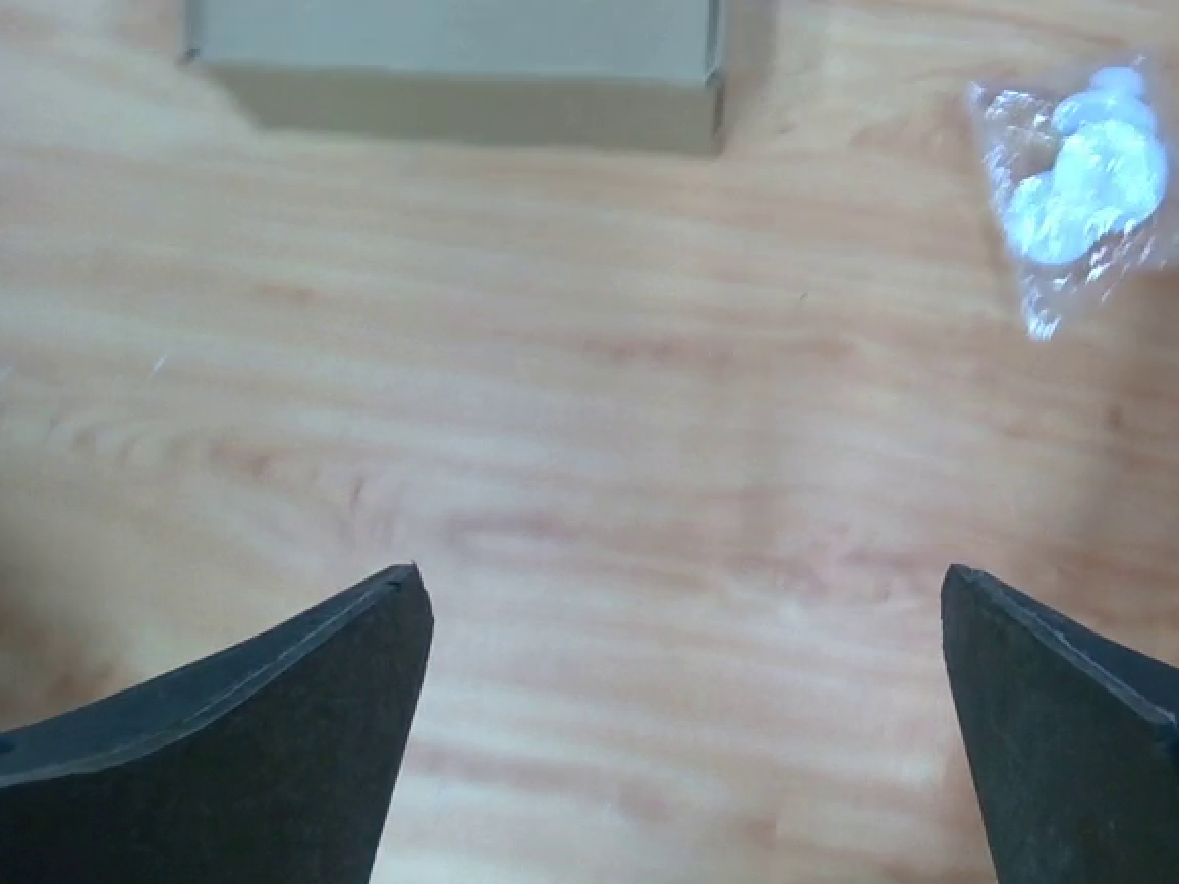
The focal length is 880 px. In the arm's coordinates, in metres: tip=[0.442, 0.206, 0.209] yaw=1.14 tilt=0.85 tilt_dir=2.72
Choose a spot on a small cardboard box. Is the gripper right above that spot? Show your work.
Small cardboard box: pixel (530, 72)
Going straight down, the gripper lands at: (684, 517)
Offset right in the picture ≈ -0.047 m
Offset up in the picture ≈ 0.150 m
Picture right, in the arm's axes = (cos(yaw), sin(yaw)) = (cos(1.14), sin(1.14)) = (0.418, 0.909)
Picture up, in the arm's axes = (-sin(yaw), cos(yaw)) = (-0.909, 0.418)
Move = offset right × picture right + offset up × picture up = -0.047 × (0.418, 0.909) + 0.150 × (-0.909, 0.418) = (-0.156, 0.020) m
New position = tip + move = (0.442, 0.206) + (-0.156, 0.020) = (0.286, 0.226) m
Distance to move = √((-0.156)² + 0.020²) = 0.157 m
Lined up (within 0.02 m)? 0.157 ≥ 0.02, so no
